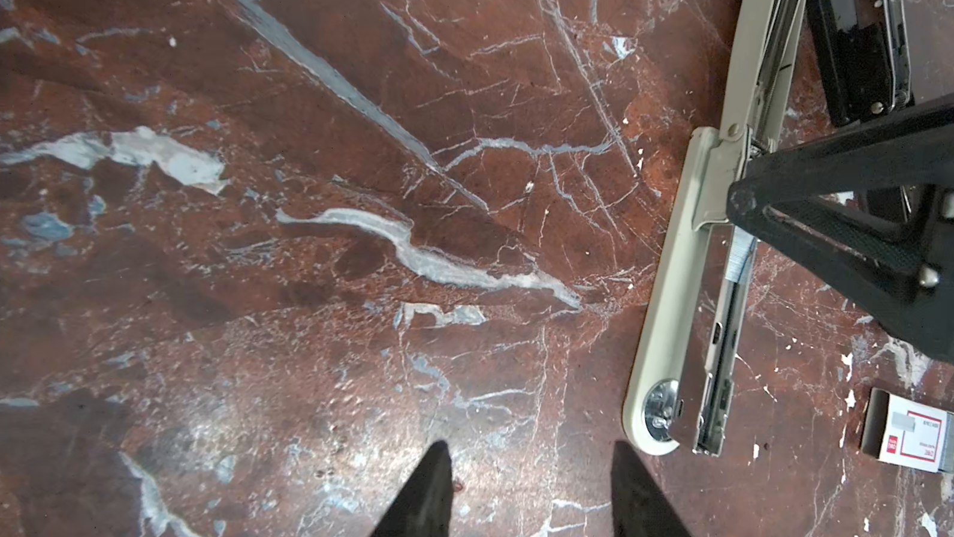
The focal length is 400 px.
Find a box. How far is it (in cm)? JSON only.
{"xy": [925, 438], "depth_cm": 26.7}
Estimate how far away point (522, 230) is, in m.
0.177
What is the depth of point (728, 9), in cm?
21.6
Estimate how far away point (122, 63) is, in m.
0.129
